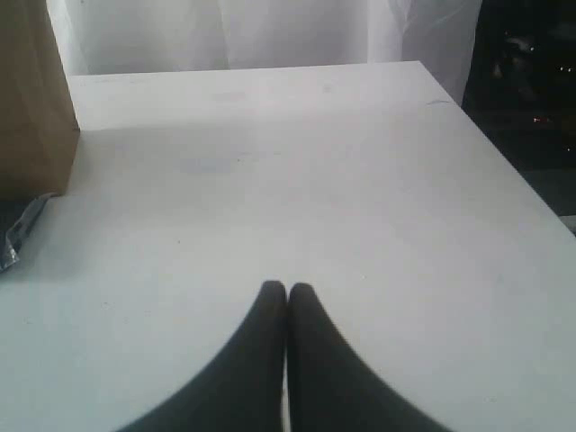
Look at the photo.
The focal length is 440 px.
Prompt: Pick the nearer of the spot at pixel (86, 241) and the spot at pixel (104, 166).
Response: the spot at pixel (86, 241)

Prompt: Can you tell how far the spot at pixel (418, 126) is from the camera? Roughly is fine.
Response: approximately 537 millimeters

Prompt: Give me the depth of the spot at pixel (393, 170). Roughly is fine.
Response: approximately 459 millimeters

